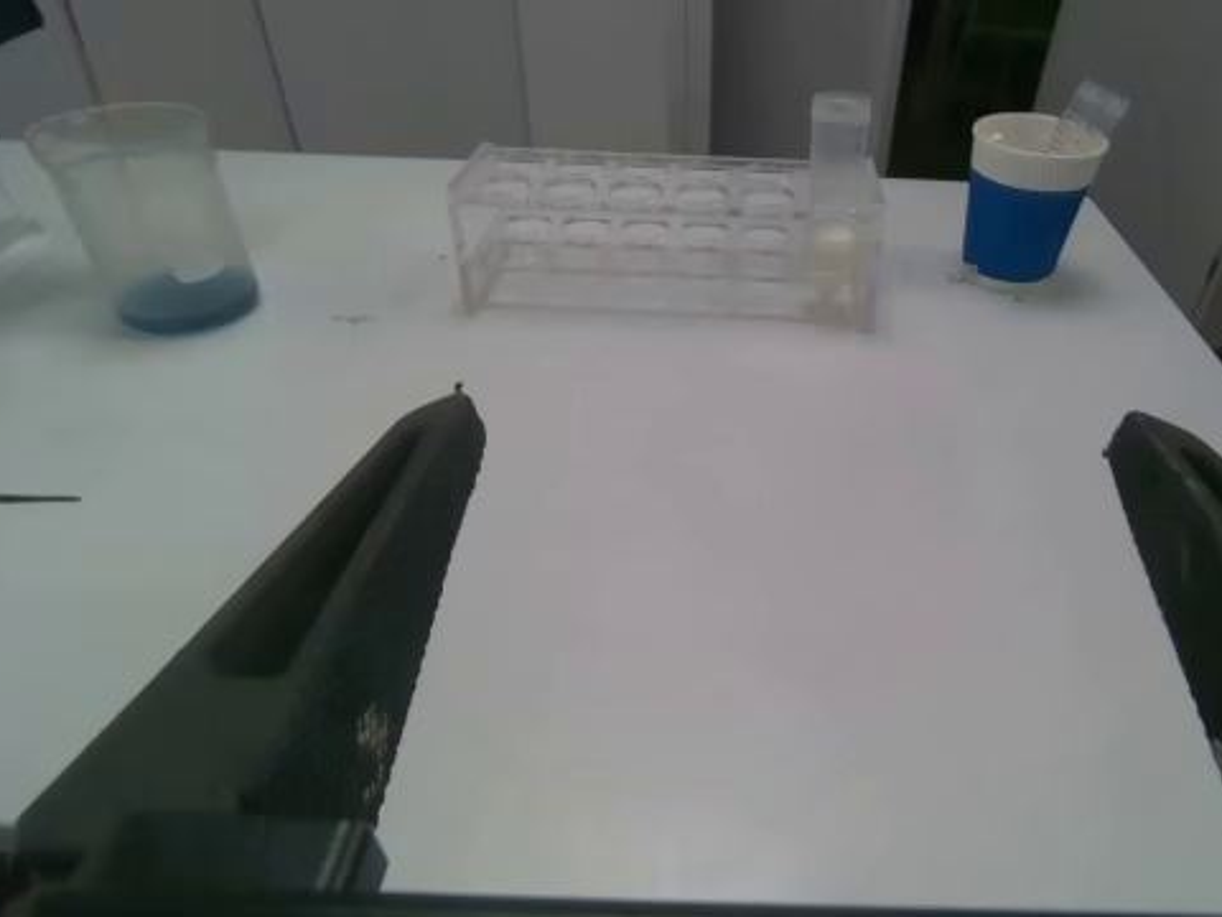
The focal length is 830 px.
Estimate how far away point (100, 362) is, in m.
0.432
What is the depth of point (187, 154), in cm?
41.8
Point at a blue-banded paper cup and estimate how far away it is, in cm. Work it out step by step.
Pixel: (1029, 179)
Opposite edges: (1027, 281), (1041, 116)
Size in pixels = √((1041 − 1027)² + (281 − 116)²) = 166 px
True size ≈ 10.1 cm
Depth = focal length × true size ÷ size in pixels = 830 × 10.1 ÷ 166 = 50.5 cm
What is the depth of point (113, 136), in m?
0.416
